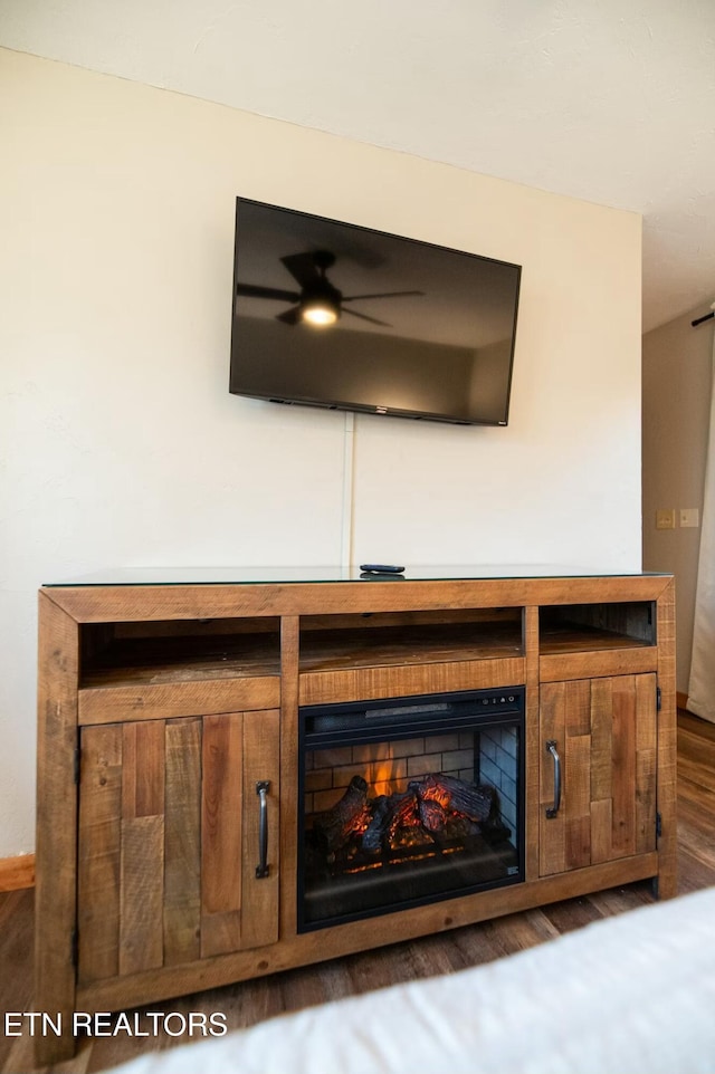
The glass console top at 334,576 is how far from the faux log at 455,795?
Answer: About 0.73 metres
Now find how far the wooden media console at 231,756 is from the spot at 477,182.
Answer: About 2.08 metres
What distance is the faux log at 455,795 from the camera at?
Answer: About 1.52 metres
Which is further into the scene, the wooden media console or the electric fireplace insert?
Answer: The electric fireplace insert
